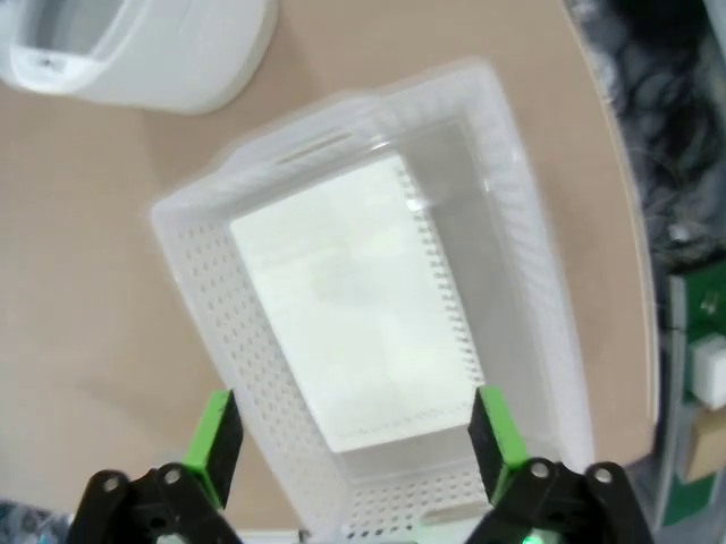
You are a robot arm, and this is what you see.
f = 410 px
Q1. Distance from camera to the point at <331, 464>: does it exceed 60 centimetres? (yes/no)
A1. no

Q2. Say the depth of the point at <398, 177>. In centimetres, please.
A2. 26.8 centimetres

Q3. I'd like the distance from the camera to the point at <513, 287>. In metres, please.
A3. 0.277 metres

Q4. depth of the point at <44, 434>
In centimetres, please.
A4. 42.3 centimetres

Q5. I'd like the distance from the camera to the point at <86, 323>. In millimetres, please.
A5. 351 millimetres

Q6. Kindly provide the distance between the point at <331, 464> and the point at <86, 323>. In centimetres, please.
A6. 27.8 centimetres

